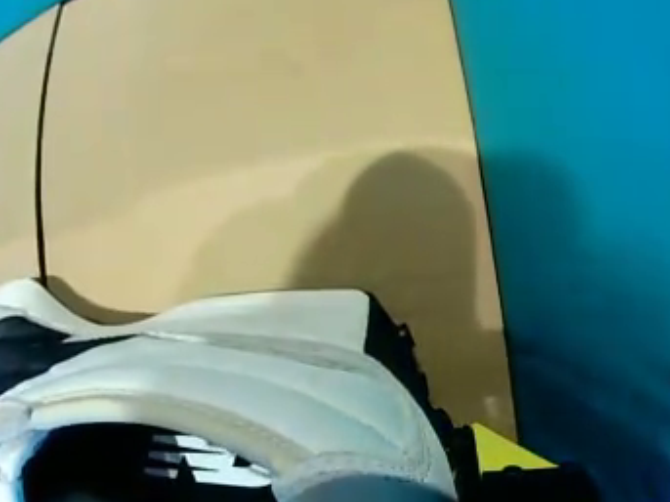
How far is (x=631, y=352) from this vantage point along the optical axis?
69 mm

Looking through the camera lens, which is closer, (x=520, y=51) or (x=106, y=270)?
(x=520, y=51)

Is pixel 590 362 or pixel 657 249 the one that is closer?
pixel 657 249

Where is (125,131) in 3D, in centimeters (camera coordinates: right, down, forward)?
(-9.8, -5.3, 16.4)

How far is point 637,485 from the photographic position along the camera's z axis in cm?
6.7

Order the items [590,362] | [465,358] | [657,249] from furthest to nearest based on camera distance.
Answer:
[465,358]
[590,362]
[657,249]

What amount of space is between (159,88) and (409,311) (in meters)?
0.146

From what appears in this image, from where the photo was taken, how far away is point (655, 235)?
0.188 ft

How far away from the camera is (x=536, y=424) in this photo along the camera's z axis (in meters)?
0.130

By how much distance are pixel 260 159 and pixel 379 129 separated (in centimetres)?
4.8

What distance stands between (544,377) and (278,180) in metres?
0.121

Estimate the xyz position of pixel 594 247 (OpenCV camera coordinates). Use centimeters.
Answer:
(5.9, -0.2, 8.0)

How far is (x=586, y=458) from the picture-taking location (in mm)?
92

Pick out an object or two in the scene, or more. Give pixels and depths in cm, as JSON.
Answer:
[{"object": "white shoe", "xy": [159, 403], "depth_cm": 7.7}]

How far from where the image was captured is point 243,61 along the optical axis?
16.1 centimetres

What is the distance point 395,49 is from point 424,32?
1.6 centimetres

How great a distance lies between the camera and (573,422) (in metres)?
0.100

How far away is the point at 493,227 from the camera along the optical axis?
0.148 metres
